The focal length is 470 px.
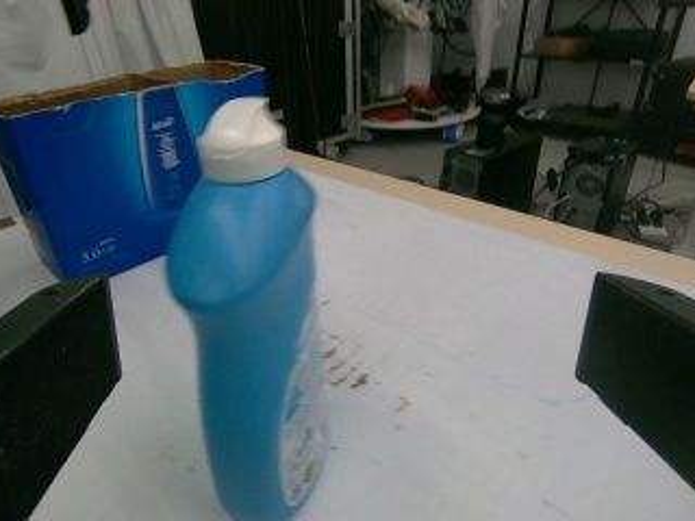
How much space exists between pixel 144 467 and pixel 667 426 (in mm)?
266

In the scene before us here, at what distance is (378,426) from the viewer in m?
0.290

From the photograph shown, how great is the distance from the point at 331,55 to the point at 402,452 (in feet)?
8.199

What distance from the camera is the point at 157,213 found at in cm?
45.2

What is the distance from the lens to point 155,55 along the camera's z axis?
159.0 centimetres

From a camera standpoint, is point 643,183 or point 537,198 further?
point 643,183

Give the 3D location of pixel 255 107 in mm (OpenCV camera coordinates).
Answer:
(-36, -60, 181)

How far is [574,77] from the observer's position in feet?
9.355

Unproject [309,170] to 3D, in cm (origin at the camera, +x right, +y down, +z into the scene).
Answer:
(-5.8, -13.4, 69.9)

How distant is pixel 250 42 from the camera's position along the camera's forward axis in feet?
6.819

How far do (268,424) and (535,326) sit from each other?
9.76 inches

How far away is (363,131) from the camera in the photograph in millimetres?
2887

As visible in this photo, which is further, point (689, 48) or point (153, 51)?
point (689, 48)

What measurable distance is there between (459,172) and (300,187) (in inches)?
59.91

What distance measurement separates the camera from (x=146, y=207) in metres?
0.442

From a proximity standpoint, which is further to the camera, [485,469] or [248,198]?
[485,469]

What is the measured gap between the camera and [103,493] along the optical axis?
24.9 cm
